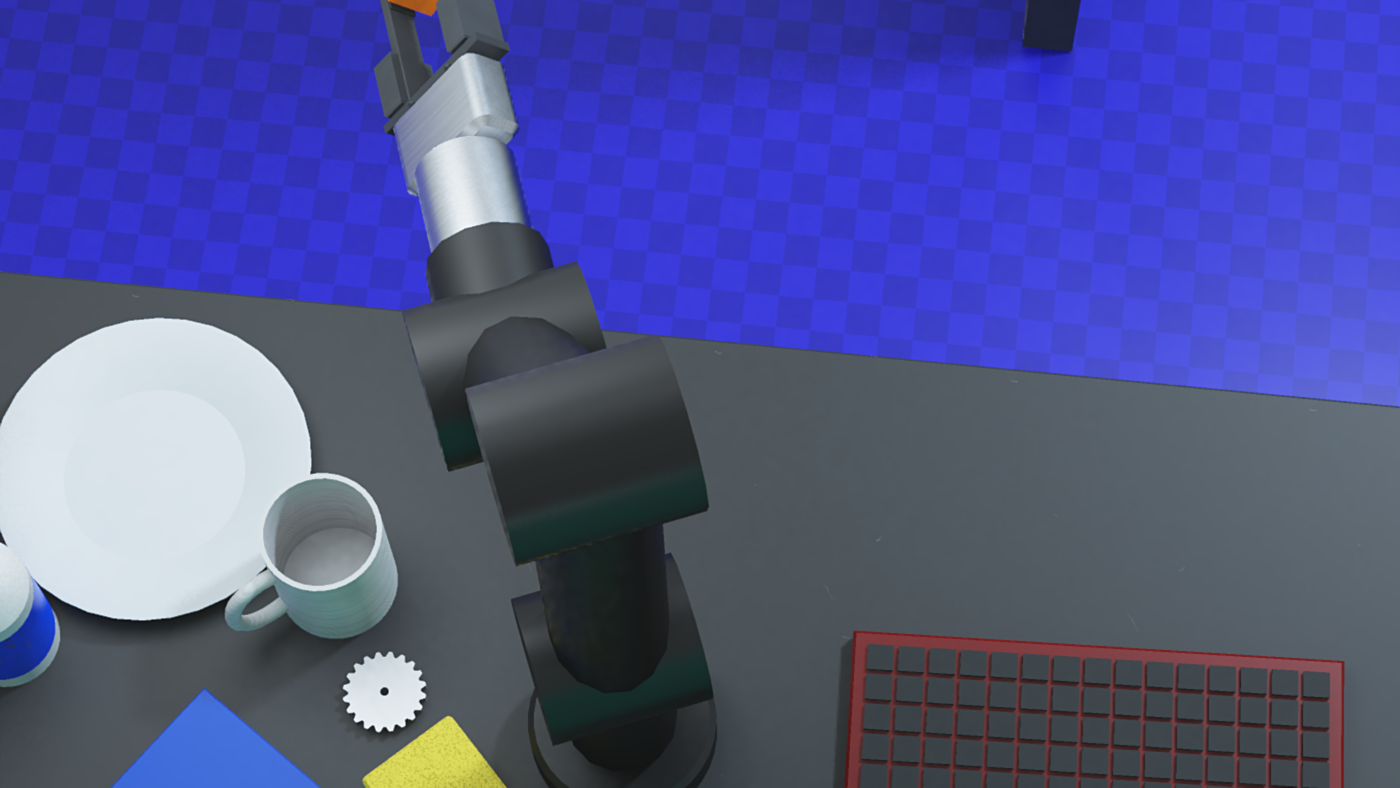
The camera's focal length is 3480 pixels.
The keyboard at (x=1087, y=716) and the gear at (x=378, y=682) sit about 0.44 meters from each other.
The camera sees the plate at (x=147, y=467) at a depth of 2.20 meters.
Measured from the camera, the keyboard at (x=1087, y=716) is 2.12 meters away.
